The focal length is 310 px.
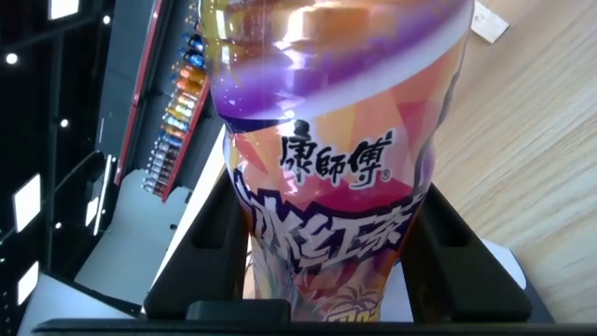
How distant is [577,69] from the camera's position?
0.193 metres

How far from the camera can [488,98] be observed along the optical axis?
0.253m

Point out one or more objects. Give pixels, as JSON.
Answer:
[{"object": "bottle", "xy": [336, 187]}]

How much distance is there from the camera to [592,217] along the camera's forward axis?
157 millimetres

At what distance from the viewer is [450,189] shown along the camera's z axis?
253 mm

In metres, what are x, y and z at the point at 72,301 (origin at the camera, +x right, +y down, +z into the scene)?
(-0.471, 0.282, 0.632)

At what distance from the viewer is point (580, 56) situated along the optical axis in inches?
7.66

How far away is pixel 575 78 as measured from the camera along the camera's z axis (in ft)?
0.627

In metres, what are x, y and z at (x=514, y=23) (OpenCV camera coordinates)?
(0.188, -0.123, 0.259)

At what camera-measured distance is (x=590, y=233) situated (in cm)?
15.5

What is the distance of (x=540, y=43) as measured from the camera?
0.227 m
